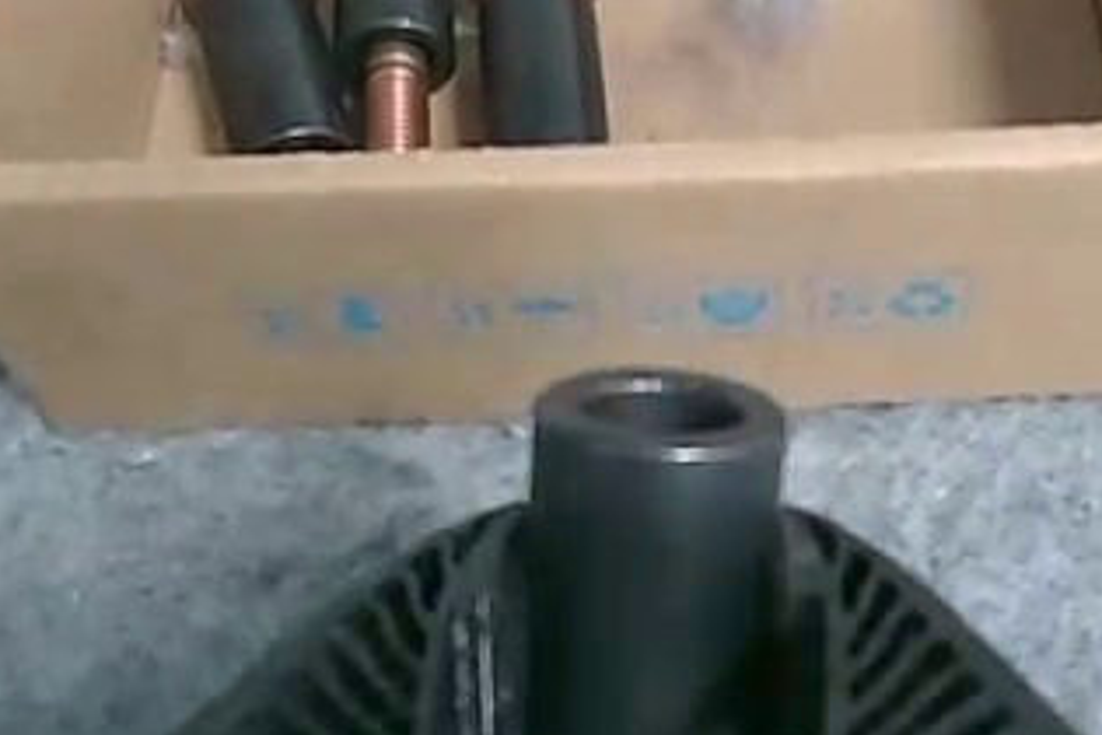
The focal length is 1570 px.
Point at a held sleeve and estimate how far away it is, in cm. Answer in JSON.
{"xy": [652, 635], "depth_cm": 11.7}
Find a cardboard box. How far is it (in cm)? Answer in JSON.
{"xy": [620, 285], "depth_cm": 18.3}
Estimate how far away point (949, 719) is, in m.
0.101
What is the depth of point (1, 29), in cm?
19.4
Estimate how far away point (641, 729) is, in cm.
11.8
